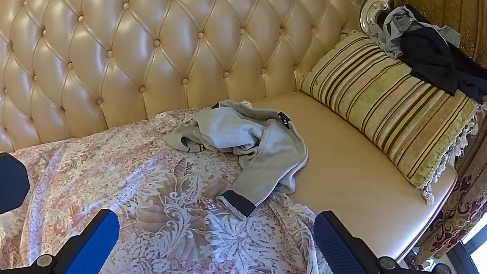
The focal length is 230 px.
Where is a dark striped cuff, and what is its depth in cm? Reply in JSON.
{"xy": [237, 202], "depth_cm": 40.8}
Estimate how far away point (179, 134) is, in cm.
55.4
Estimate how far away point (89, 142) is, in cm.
61.0
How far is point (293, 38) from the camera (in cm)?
73.2
